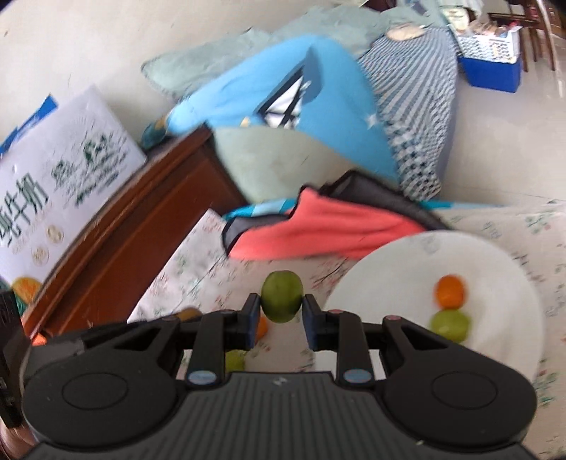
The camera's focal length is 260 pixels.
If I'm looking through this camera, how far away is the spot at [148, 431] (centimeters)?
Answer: 3.6 cm
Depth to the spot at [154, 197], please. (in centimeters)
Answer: 40.3 cm
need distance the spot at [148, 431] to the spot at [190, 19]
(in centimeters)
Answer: 113.9 cm
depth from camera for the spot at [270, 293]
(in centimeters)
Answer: 14.2 cm
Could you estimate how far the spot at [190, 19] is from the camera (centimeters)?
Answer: 70.3 cm
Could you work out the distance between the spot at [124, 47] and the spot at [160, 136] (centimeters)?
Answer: 42.8 cm
